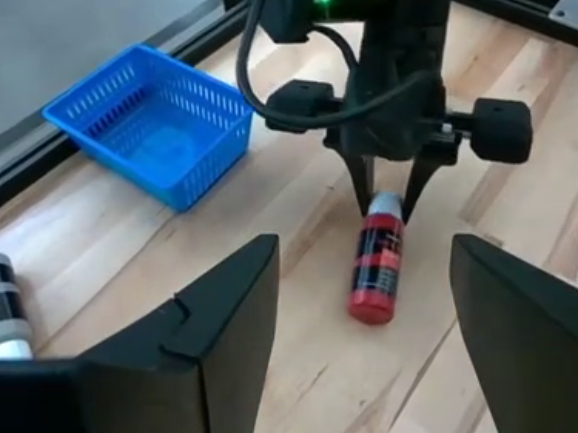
<question>how much up/down does the arm need to go, in the gripper's frame, to face the red paint bottle at 378,271 straight on
A. up 13.4 centimetres
B. down 13.4 centimetres</question>
<answer>B.</answer>
<question>How far ahead of the fingertips is the red paint bottle at 378,271, measured along the gripper's pointing direction?
A. 20.8 centimetres
B. 6.4 centimetres
C. 11.5 centimetres
D. 3.6 centimetres</question>
<answer>A.</answer>
<question>What's the sideways correction so the jaws line up with the red paint bottle at 378,271?
A. right 2.9 centimetres
B. left 2.9 centimetres</question>
<answer>A.</answer>
